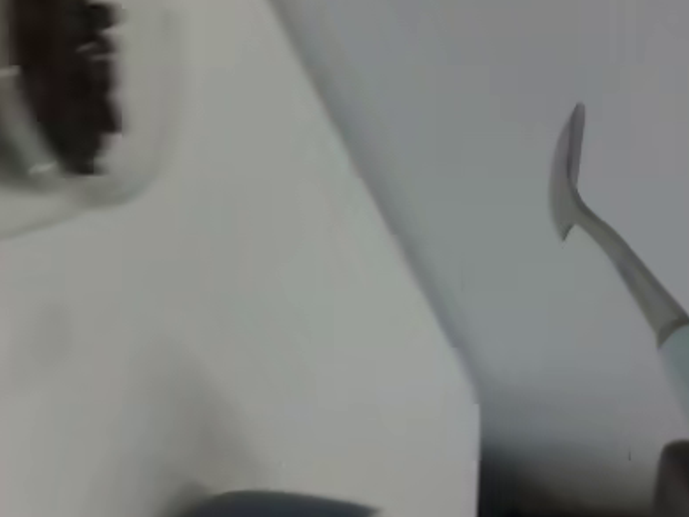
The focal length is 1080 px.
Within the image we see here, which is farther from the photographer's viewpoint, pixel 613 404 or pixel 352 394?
pixel 613 404

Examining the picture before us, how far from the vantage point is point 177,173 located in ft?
1.51

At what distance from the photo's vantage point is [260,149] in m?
0.54

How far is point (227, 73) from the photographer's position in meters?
0.51

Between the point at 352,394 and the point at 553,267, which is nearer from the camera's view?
the point at 352,394

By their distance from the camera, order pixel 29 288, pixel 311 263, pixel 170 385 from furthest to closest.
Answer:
1. pixel 311 263
2. pixel 170 385
3. pixel 29 288

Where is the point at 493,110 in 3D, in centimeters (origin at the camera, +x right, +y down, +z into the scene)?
(9.6, -9.6, 69.6)

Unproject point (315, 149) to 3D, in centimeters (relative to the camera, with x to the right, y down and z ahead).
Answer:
(-1.6, -6.2, 61.0)

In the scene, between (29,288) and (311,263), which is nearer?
(29,288)

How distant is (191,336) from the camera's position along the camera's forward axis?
0.47 m

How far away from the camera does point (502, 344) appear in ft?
3.13

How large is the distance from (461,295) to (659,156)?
9.28 inches

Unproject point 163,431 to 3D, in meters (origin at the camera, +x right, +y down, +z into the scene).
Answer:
(-0.074, 0.071, 0.442)

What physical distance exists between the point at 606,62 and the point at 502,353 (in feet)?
1.25

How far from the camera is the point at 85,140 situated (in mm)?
277

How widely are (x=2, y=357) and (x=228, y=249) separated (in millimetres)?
168

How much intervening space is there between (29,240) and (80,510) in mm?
100

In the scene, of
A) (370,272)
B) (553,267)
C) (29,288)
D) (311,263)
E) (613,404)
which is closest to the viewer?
(29,288)

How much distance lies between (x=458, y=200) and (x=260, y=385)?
305mm

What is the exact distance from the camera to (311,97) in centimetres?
61.0

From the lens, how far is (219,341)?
49.2cm

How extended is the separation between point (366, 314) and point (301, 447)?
0.13 m

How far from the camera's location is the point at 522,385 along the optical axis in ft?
3.32
